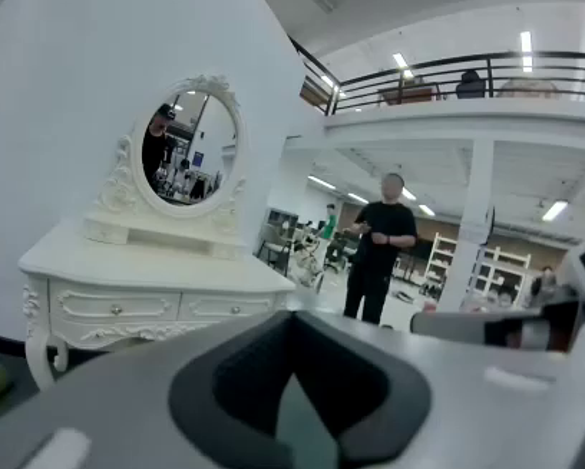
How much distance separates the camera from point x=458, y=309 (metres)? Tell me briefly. The distance from the camera to point x=458, y=309 is 1.77 m.
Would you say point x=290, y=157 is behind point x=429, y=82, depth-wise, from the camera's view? yes
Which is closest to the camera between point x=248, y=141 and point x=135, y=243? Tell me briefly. Comparing point x=248, y=141 with point x=135, y=243, the nearer to the camera is point x=135, y=243.
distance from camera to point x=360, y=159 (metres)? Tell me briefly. The distance from the camera to point x=360, y=159 is 3.90 m.
